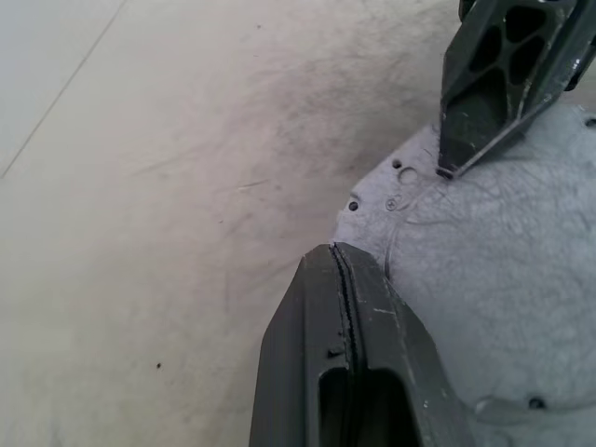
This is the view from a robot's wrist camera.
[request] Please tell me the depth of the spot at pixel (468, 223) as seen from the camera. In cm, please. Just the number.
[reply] 8.9
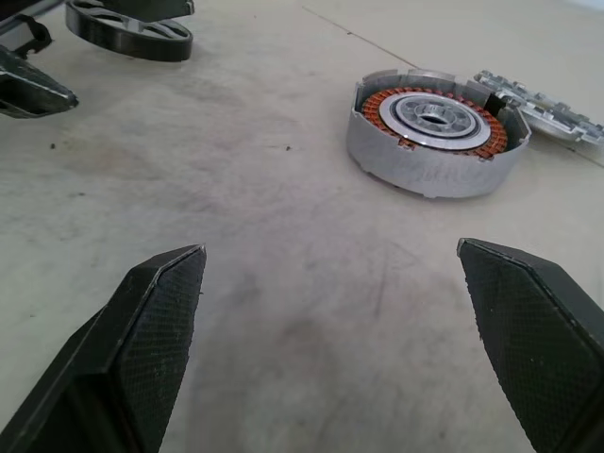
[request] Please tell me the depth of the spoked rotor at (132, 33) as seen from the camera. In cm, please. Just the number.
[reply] 23.3
